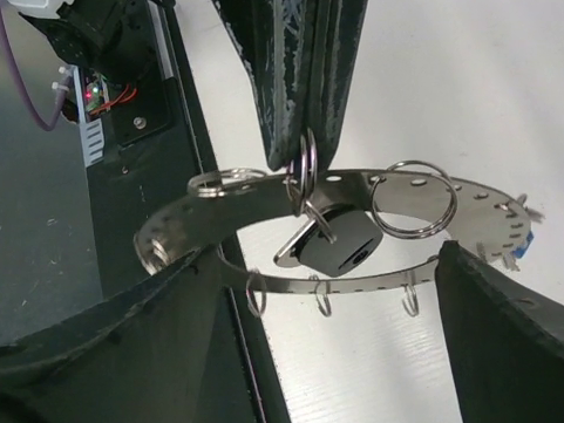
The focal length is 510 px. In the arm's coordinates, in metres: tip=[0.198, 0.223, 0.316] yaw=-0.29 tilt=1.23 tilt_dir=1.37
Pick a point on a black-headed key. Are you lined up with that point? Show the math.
Black-headed key: at (335, 243)
Spot straight below the gripper: (327, 254)
Gap right in the image: about 0.004 m
Gap up in the image: about 0.002 m
Image right, in the arm's axes = (cos(yaw), sin(yaw)) = (cos(-0.29), sin(-0.29)) = (0.958, -0.286)
Image up, in the arm's axes = (-sin(yaw), cos(yaw)) = (0.286, 0.958)
Move = gap right * image right + gap up * image up = 0.004 * (0.958, -0.286) + 0.002 * (0.286, 0.958) = (0.004, 0.001) m
New position = tip + move = (0.198, 0.223) + (0.004, 0.001) = (0.202, 0.224) m
Length of the move = sqrt(0.004^2 + 0.001^2) = 0.004 m
Lined up (within 0.02 m)? 0.004 < 0.02, so yes
